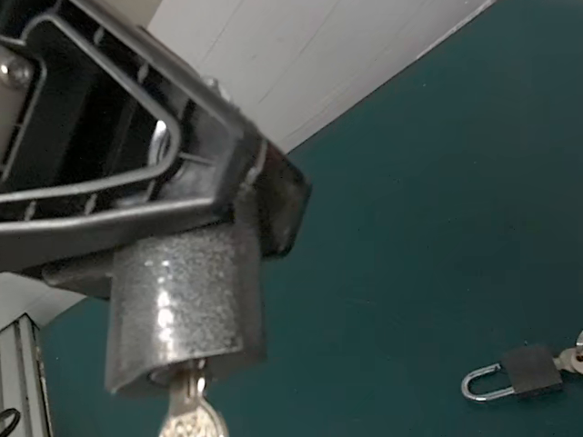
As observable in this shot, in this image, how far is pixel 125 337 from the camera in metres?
0.100

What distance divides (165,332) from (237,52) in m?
0.656

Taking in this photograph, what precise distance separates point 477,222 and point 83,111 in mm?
457

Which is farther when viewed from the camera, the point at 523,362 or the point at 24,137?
the point at 523,362

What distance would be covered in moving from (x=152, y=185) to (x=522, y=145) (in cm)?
54.7

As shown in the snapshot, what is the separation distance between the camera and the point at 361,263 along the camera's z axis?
56.4cm

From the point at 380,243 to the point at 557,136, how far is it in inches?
6.95

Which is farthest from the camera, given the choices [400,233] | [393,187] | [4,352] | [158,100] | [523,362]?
[4,352]

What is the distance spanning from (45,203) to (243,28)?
0.631 m

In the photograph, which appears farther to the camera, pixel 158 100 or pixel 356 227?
pixel 356 227

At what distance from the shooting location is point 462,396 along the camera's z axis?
1.421 ft

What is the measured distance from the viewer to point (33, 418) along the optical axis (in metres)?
0.570

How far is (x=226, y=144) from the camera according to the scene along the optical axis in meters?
0.100

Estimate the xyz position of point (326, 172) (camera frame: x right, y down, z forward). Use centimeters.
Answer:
(3.3, -4.6, 68.9)

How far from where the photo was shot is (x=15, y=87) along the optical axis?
12.8 cm

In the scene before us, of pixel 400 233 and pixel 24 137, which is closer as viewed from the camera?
pixel 24 137

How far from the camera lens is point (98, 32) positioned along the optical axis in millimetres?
120

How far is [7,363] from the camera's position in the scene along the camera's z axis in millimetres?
651

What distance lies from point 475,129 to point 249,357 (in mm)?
590

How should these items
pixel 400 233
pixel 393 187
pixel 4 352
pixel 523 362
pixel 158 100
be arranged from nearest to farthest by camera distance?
pixel 158 100
pixel 523 362
pixel 400 233
pixel 393 187
pixel 4 352

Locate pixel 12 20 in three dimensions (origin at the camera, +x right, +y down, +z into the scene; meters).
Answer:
(-0.062, -0.041, 0.129)

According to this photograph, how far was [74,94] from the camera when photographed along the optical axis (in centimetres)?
13.4

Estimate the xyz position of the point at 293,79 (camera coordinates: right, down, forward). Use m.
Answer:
(-0.004, -0.157, 0.764)
